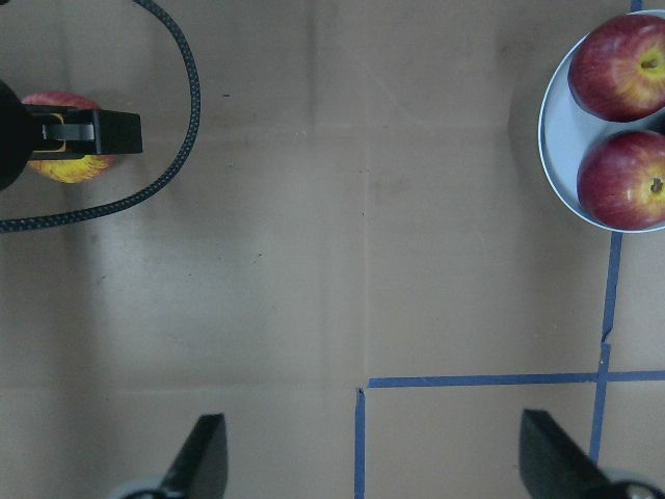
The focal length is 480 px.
[request] Is the gripper to the right or left of the apple seen at (617, 64) in the image?
[reply] left
[request] For the plate seen at (568, 130) to reach the location of the apple seen at (617, 64), what distances along the camera's left/right, up/down and forward/back are needed? Answer in millimetres. Roughly is fine. Count right and down and forward as positive.
[reply] 3, -31, -69
